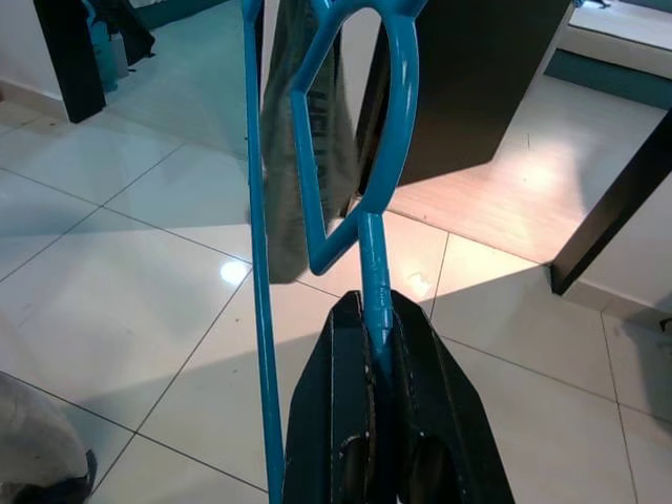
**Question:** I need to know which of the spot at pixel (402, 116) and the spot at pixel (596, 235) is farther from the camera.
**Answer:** spot at pixel (596, 235)

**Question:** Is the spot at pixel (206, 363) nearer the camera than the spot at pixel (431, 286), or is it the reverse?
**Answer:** spot at pixel (206, 363)

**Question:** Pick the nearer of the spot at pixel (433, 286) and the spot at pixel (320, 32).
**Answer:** spot at pixel (320, 32)

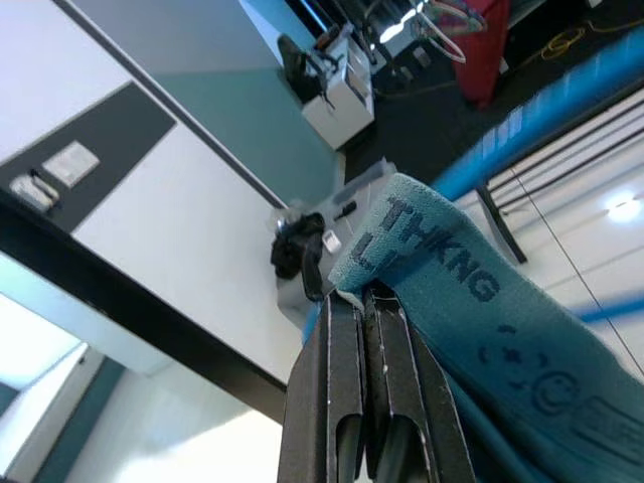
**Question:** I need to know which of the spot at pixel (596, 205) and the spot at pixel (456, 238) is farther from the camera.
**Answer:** spot at pixel (596, 205)

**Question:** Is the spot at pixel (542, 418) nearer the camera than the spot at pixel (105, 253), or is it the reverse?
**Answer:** spot at pixel (542, 418)

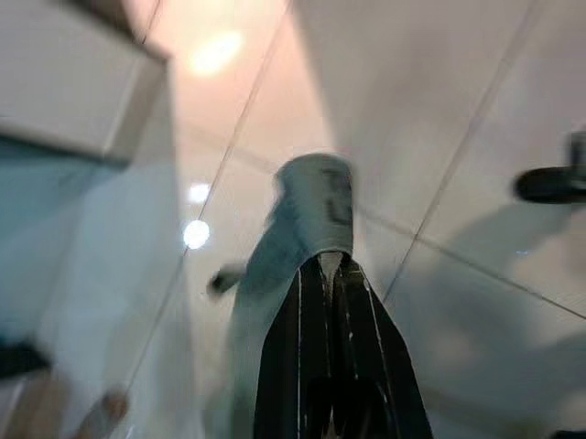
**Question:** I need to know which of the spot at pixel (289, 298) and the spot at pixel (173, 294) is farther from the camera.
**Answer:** spot at pixel (173, 294)

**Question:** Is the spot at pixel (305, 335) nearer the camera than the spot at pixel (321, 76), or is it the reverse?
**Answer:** spot at pixel (305, 335)

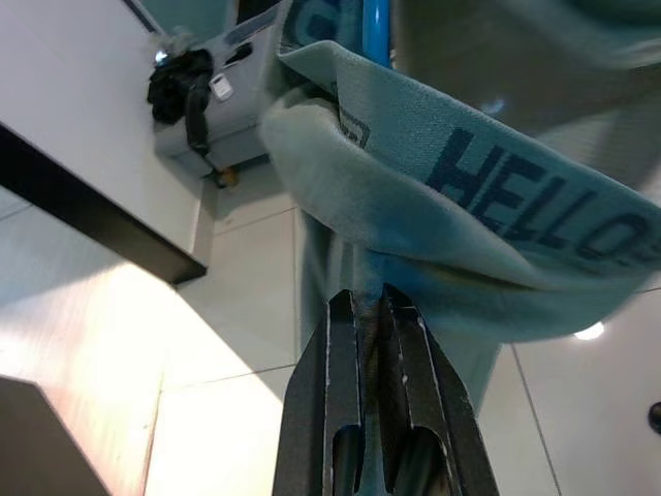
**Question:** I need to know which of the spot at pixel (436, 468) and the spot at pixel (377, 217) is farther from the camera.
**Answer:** spot at pixel (377, 217)

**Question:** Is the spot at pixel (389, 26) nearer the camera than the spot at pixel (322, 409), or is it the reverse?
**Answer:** spot at pixel (322, 409)

